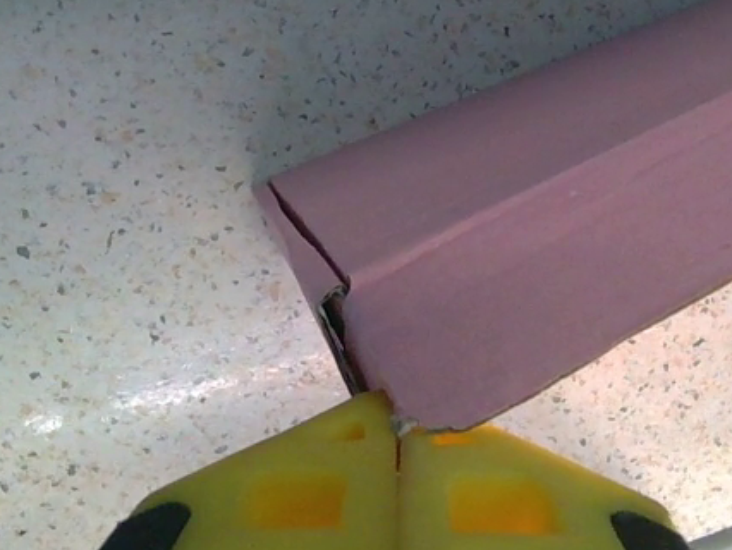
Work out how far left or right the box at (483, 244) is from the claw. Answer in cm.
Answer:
right: 1.2 centimeters
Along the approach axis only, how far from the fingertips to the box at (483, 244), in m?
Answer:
0.019 meters
